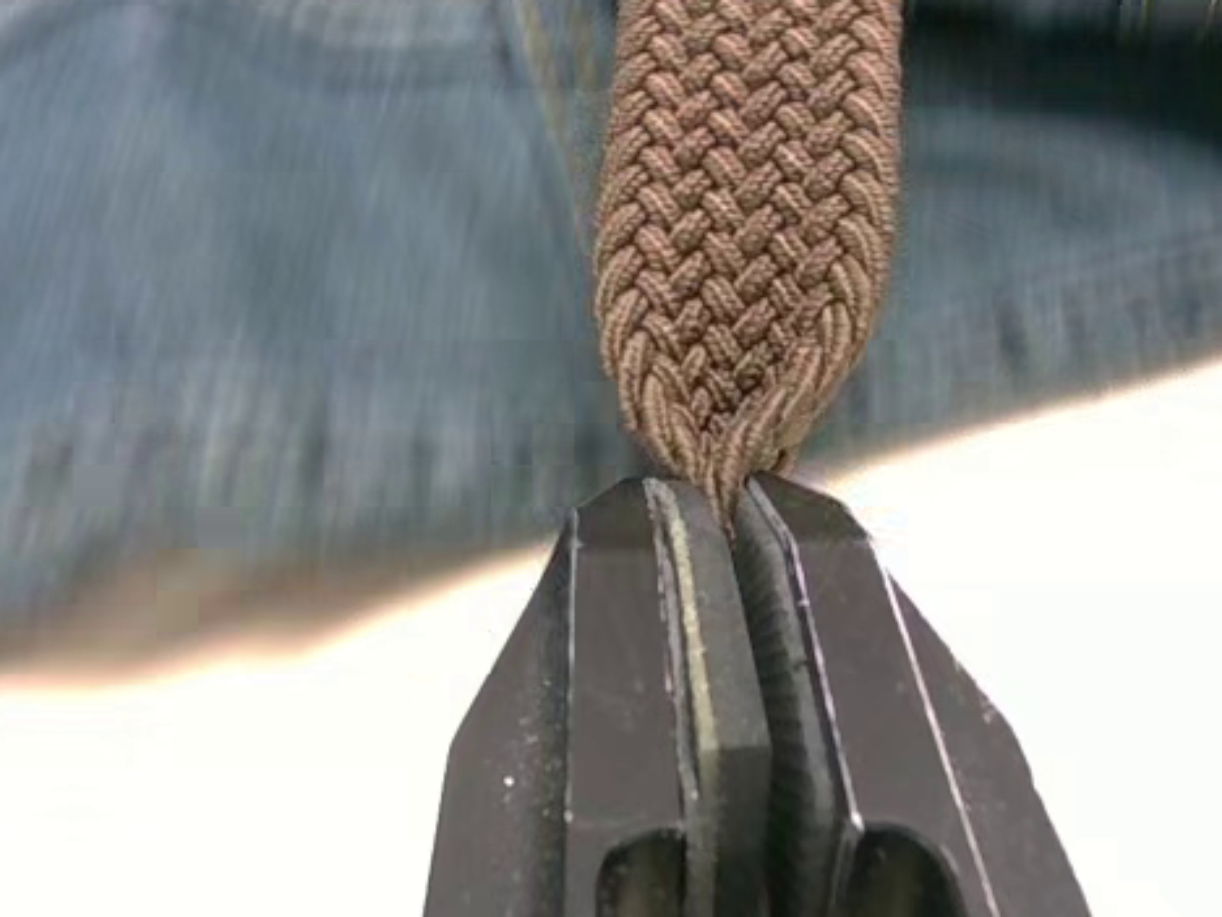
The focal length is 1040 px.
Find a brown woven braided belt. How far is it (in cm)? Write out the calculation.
Position in the image: (748, 178)
Opposite edges: (603, 167), (893, 183)
Span in pixels = √((893 - 603)² + (183 - 167)²) = 290 px
True span ≈ 2.8 cm
Distance from the camera = focal length × true span / span in pixels = 1040 × 2.8 / 290 = 10.0 cm
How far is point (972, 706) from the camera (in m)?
0.063
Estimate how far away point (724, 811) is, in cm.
6.2
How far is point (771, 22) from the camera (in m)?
0.103
